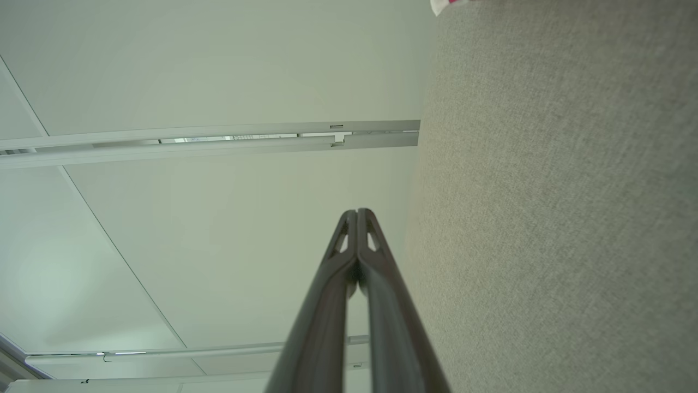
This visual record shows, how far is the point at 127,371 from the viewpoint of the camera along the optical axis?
4.089 feet

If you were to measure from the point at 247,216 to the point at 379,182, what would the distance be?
419 millimetres

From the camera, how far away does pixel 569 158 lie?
0.462 ft

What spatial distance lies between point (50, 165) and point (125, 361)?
1020 mm

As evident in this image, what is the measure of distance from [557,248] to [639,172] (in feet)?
0.19

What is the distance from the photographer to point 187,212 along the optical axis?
805 mm

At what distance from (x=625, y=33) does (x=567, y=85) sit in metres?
0.03

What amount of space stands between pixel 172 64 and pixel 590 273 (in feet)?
2.58

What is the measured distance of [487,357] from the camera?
0.732ft

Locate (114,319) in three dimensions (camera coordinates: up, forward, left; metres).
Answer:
(-0.491, 1.039, 0.948)

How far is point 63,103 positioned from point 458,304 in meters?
0.94

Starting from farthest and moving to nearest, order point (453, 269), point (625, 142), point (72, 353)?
1. point (72, 353)
2. point (453, 269)
3. point (625, 142)

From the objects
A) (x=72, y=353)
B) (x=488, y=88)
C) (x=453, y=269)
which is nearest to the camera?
(x=488, y=88)

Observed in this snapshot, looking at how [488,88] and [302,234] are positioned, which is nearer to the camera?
[488,88]

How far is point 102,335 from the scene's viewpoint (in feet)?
3.58

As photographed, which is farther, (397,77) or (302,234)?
(302,234)

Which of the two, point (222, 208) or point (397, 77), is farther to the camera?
point (222, 208)

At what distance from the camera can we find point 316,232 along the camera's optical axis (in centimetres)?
89.2

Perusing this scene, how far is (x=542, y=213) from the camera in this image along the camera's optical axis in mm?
160

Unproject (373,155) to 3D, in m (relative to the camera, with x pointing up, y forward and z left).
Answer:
(0.115, 0.761, -0.064)

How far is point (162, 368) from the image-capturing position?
1.25 metres

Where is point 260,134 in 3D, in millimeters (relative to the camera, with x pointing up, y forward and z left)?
(165, 705, 237)

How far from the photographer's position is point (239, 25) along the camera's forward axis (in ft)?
1.88
